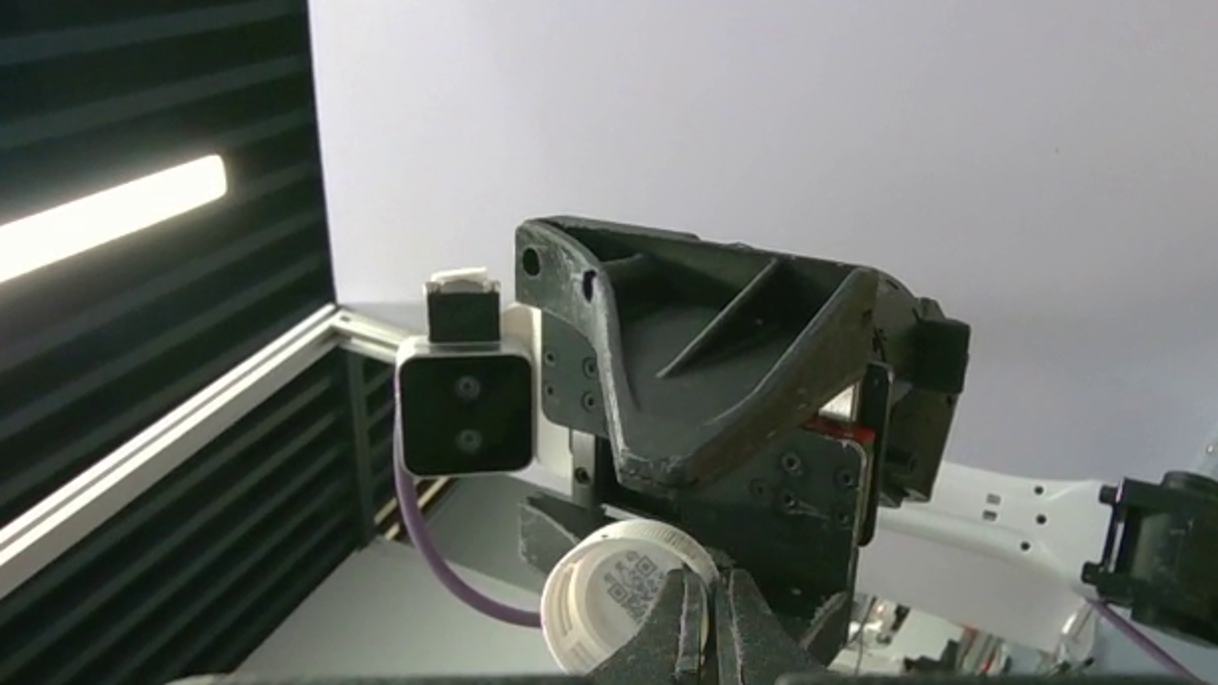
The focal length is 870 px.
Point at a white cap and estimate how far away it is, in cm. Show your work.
Pixel: (606, 580)
Edges: (543, 636), (686, 534)
Size in the image = √((686 − 543)² + (636 − 534)²) = 176 px
Real size ≈ 3.0 cm
Depth = focal length × real size / size in the image = 870 × 3.0 / 176 = 14.8 cm
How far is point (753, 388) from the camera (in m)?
0.161
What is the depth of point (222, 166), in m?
2.241
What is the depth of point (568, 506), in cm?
25.0
